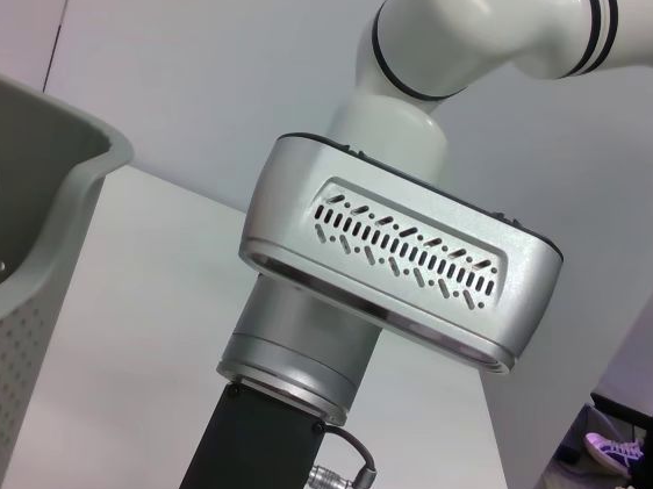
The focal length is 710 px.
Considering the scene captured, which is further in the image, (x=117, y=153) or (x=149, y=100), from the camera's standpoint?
(x=149, y=100)

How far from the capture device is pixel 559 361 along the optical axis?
3.004 feet

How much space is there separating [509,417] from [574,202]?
0.991 ft

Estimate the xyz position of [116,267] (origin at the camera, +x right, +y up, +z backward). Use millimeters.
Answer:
(-181, -20, -609)

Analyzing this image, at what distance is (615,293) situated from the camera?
34.65 inches

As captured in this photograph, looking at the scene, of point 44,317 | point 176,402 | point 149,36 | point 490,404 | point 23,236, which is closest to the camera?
point 44,317

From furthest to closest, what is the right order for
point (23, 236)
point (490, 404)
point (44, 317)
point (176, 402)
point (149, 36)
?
point (490, 404) > point (149, 36) > point (176, 402) > point (23, 236) > point (44, 317)

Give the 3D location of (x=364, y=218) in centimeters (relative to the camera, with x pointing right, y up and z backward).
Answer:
(1.5, 1.0, -27.7)

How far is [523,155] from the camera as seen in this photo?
2.673 feet

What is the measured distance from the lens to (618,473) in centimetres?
228.6

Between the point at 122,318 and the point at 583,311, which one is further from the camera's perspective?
the point at 583,311

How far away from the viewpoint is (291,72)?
2.604 ft

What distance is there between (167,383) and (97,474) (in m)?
0.106

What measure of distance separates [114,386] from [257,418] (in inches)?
7.91

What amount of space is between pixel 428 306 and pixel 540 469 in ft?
2.622

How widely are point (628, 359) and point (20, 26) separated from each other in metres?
2.380

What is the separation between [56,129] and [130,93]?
0.519 metres

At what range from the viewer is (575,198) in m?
0.833

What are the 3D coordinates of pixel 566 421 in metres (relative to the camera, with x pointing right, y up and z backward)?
(0.314, -0.232, -0.951)

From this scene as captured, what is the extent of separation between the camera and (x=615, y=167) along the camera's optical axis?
82.0 centimetres

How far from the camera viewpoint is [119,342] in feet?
1.668

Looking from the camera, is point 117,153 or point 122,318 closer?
point 117,153

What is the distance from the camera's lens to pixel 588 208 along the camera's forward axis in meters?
0.838
